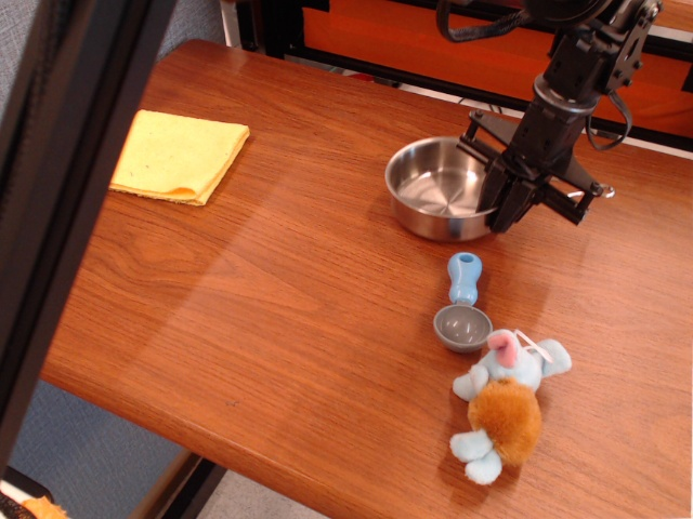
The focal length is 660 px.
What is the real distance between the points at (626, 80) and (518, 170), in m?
0.087
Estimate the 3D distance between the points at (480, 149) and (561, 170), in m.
0.059
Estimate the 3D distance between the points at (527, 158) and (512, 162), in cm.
2.5
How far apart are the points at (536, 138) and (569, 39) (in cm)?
6.5
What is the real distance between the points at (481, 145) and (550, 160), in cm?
5.2
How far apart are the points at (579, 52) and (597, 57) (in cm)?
1.1
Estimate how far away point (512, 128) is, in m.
0.449
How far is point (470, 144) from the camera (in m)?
0.463
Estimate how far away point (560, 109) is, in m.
0.393
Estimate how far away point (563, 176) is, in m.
0.424
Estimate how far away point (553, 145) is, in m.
0.415
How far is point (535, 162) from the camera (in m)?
0.428
